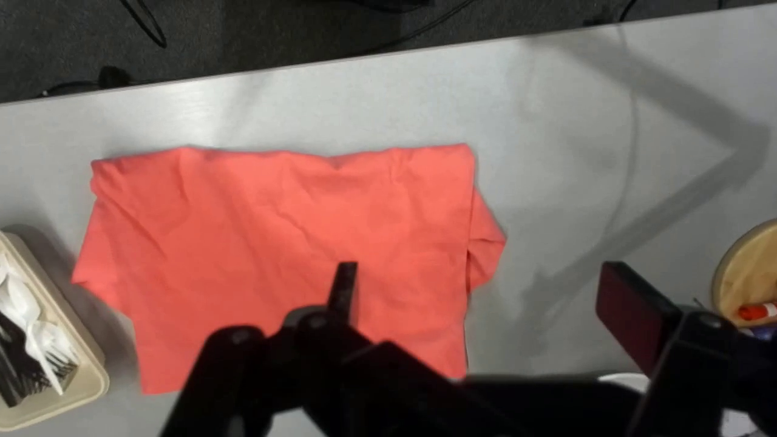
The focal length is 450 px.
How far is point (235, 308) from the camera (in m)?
0.52
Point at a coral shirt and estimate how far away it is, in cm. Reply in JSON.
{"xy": [285, 237], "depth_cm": 49.3}
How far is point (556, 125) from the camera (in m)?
0.47
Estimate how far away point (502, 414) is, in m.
0.08
